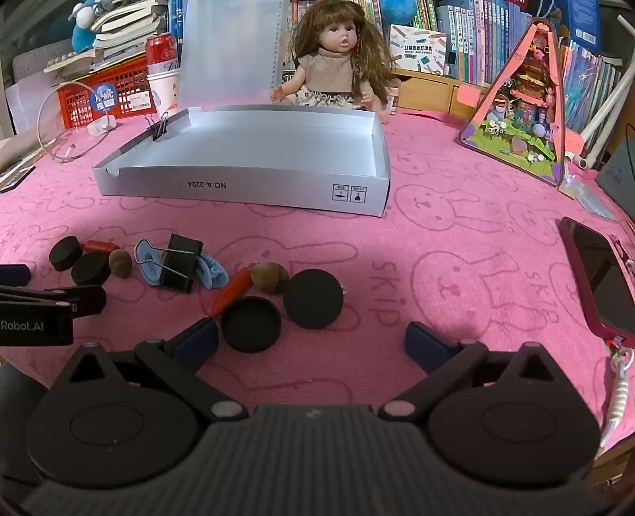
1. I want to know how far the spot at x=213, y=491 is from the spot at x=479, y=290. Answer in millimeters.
Around 200 mm
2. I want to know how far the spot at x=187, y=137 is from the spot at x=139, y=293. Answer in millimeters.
Around 296 mm
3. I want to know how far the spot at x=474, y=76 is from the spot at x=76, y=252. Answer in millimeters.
Around 725 mm
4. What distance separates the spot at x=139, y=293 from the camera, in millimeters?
Around 171 mm
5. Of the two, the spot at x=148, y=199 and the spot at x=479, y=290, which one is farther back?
The spot at x=148, y=199
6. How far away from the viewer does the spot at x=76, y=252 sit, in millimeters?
Around 188 mm
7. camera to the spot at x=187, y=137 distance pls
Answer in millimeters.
Around 382 mm
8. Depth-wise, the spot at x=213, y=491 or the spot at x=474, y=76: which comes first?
The spot at x=213, y=491
